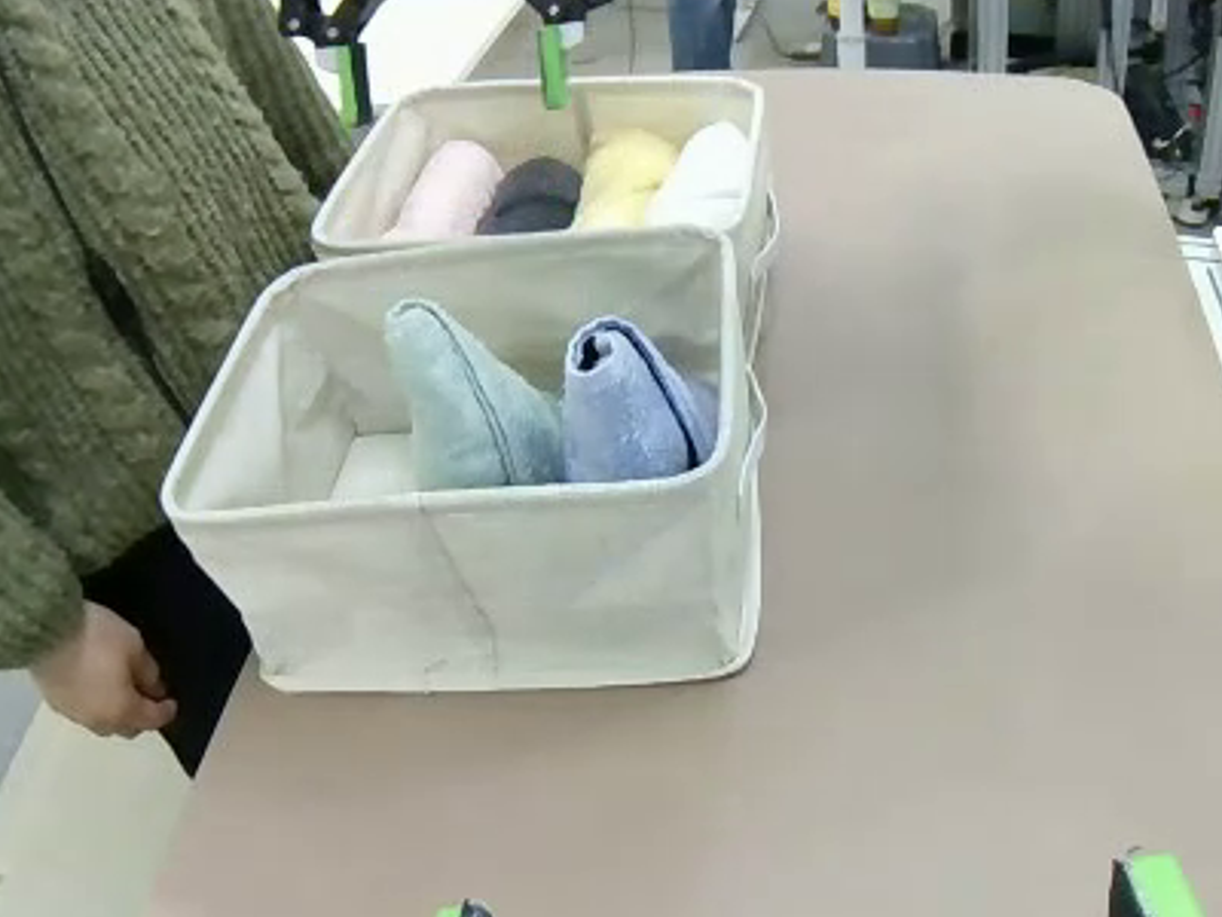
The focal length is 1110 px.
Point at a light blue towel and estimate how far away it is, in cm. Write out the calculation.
Location: (643, 420)
Edges: (640, 331), (640, 478)
Size in pixels = 478 − 331 = 147 px
True size ≈ 6.7 cm
Depth = focal length × true size ÷ size in pixels = 1110 × 6.7 ÷ 147 = 50.6 cm
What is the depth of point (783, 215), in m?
0.864
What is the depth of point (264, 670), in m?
0.593
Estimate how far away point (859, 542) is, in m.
0.630
